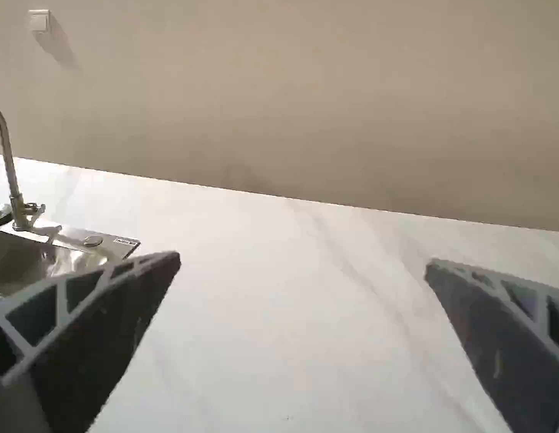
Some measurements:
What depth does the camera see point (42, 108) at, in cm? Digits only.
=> 125.2
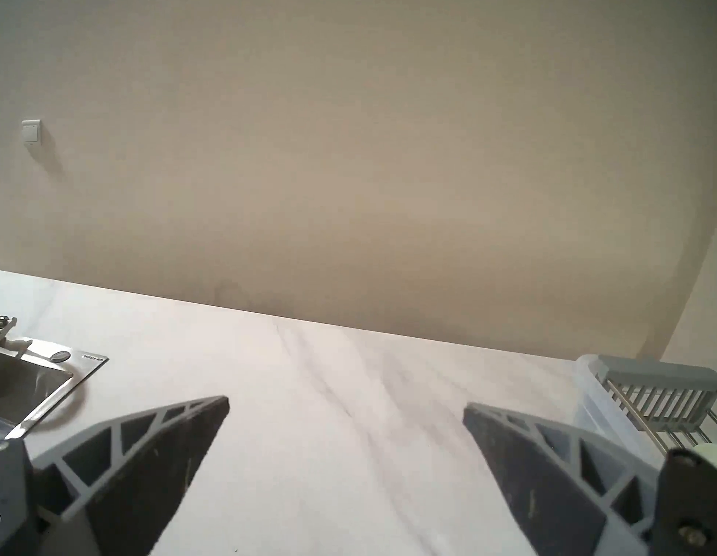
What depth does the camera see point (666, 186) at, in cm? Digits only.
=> 97.7
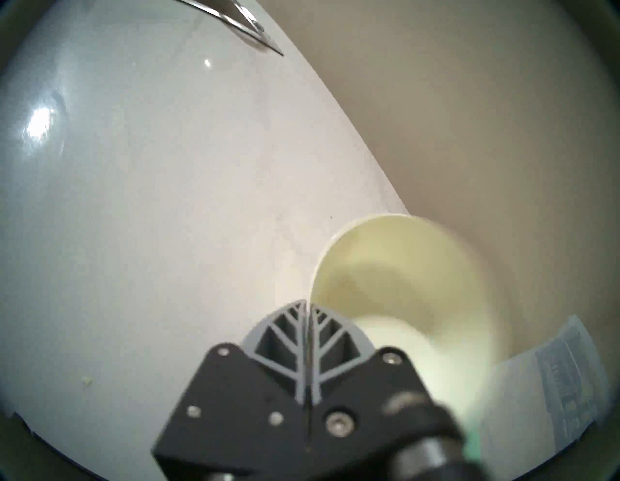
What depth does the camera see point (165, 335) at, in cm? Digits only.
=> 8.7
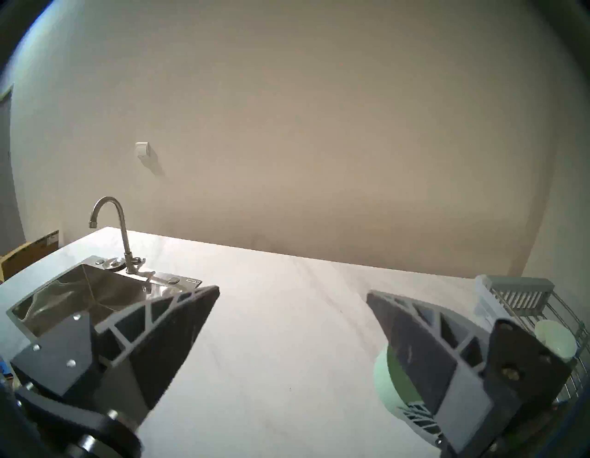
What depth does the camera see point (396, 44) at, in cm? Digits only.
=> 82.3
